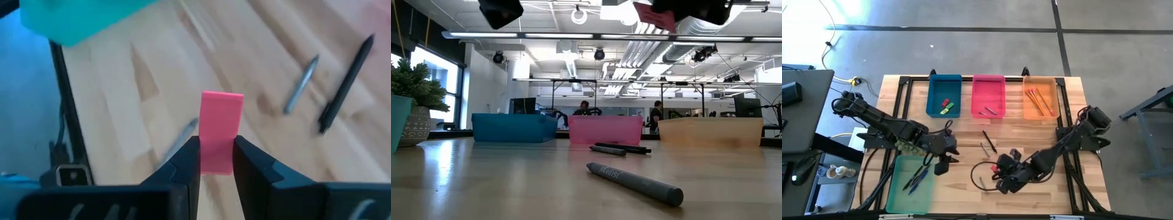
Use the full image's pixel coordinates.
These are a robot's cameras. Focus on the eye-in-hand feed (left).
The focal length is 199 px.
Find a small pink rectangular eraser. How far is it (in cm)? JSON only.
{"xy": [219, 129], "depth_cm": 9.8}
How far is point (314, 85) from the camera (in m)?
0.247
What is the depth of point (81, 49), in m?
0.351
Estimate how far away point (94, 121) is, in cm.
29.9
